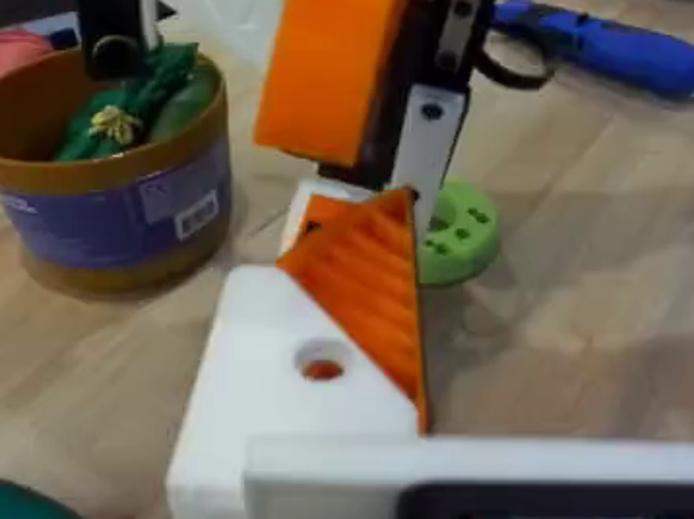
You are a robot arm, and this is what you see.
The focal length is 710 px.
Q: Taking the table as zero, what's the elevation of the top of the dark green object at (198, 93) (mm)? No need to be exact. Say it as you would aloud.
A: One hundred six millimetres.
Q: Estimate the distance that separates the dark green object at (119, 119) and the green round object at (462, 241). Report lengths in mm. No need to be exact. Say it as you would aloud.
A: One hundred ninety-eight millimetres.
